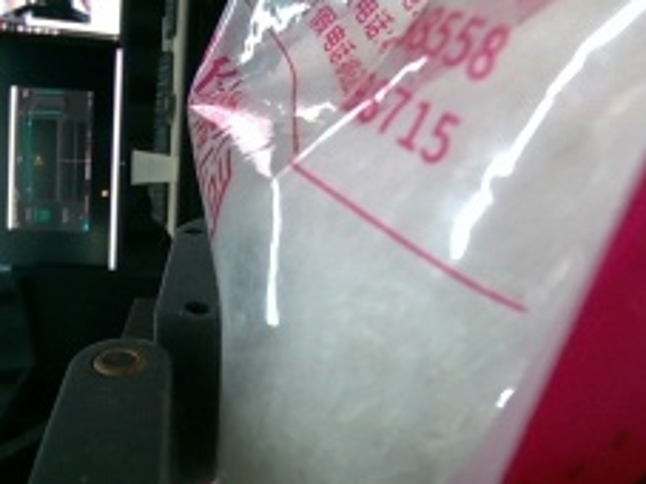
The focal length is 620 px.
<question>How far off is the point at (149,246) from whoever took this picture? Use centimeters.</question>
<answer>160.4 cm</answer>
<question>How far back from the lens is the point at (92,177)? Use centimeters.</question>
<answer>149.4 cm</answer>
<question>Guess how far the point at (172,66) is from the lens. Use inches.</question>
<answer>52.1 in</answer>
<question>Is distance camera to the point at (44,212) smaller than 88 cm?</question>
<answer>No</answer>
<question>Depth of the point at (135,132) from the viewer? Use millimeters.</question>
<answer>1554 mm</answer>
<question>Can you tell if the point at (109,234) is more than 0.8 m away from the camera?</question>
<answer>Yes</answer>
